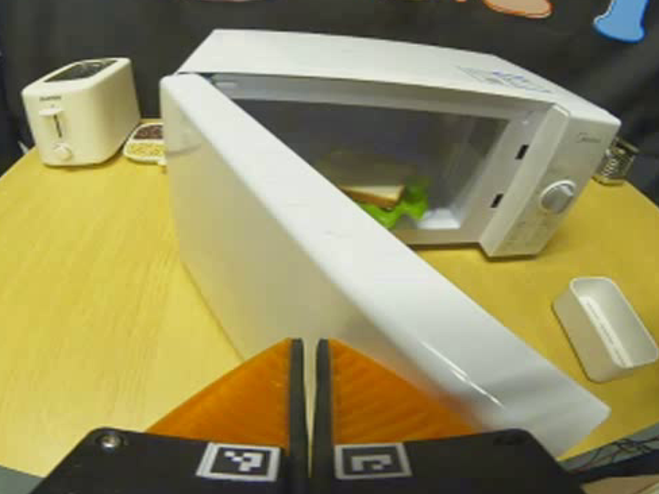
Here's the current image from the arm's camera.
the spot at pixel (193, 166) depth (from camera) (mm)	261
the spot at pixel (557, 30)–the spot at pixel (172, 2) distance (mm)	751
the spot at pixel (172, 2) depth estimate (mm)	606
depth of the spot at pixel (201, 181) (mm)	254
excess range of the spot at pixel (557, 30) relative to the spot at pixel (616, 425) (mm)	356
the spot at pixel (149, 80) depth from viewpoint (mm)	705
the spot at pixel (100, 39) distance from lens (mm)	626
